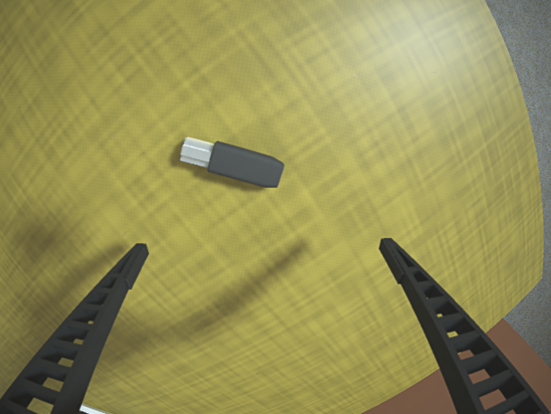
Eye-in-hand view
Input: Check whether the plug @ (233, 162) lies right of the TCP.
Output: No.
Input: Check whether the spot at pixel (386, 42) lies right of the TCP.
Output: Yes.
Input: Check whether the spot at pixel (400, 310) lies right of the TCP.
Output: Yes.
Input: Check whether the spot at pixel (97, 258) lies right of the TCP.
Output: No.
